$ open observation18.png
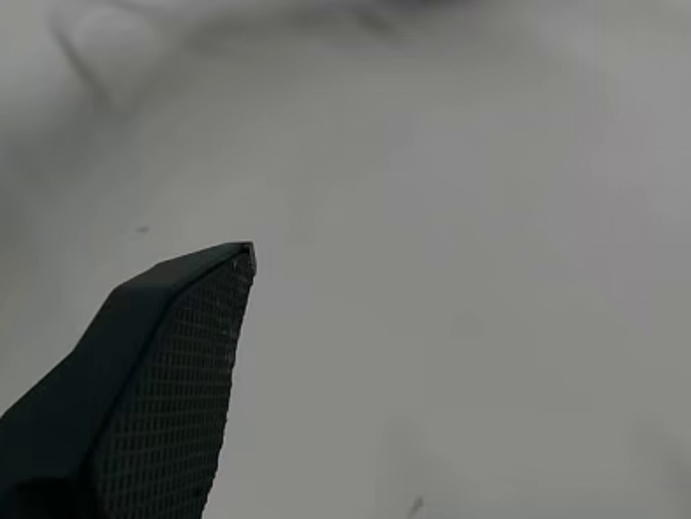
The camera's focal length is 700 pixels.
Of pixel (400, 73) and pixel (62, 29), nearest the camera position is pixel (400, 73).
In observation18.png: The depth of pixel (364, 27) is 379 millimeters.
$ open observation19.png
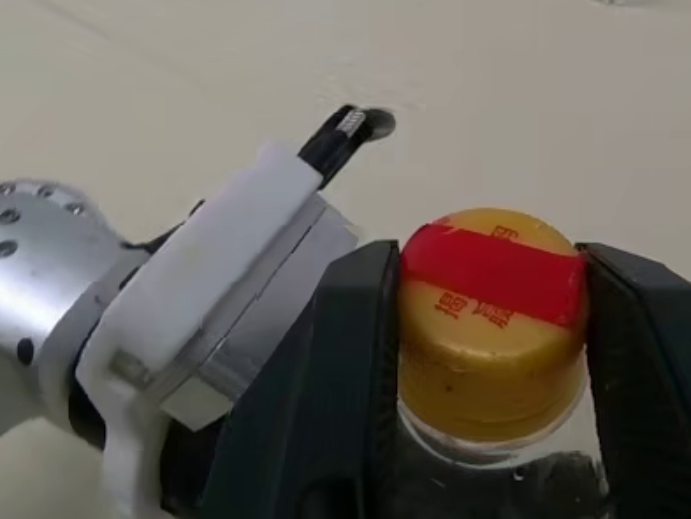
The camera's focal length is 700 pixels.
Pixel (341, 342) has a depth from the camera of 74 millimeters.
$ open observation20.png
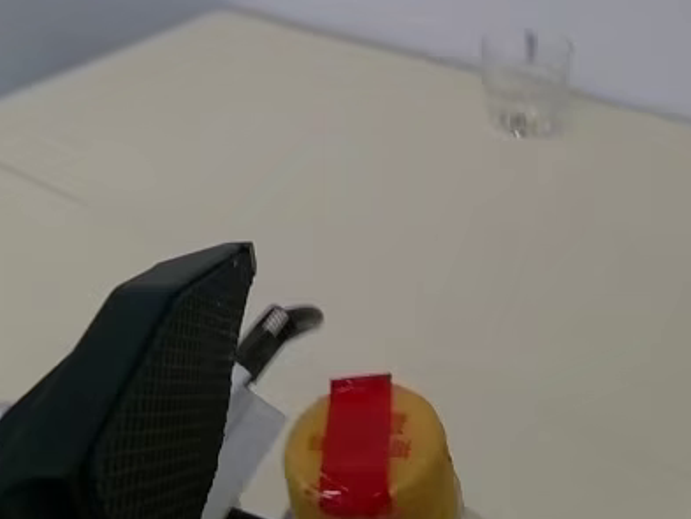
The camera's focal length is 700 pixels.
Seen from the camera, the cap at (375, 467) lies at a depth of 112 millimeters.
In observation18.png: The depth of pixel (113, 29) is 407 millimeters.
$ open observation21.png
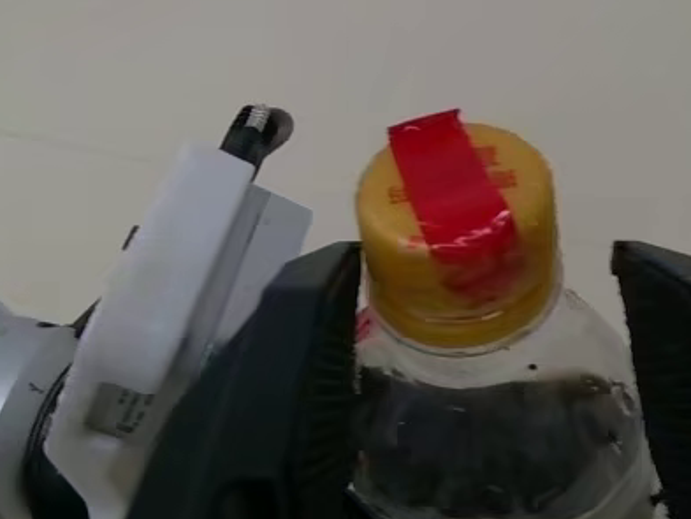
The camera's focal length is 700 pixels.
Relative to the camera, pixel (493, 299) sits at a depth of 89 millimeters.
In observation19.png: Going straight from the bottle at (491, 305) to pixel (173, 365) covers 84 millimeters.
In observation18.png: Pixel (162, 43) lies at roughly 394 millimeters from the camera.
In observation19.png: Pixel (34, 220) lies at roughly 197 millimeters from the camera.
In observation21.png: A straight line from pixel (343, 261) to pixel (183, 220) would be 51 millimeters long.
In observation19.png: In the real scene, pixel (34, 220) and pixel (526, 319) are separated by 154 millimeters, point to point.
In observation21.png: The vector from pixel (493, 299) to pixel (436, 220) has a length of 13 millimeters.
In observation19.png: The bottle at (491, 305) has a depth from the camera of 89 millimeters.
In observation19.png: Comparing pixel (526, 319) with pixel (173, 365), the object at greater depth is pixel (173, 365).
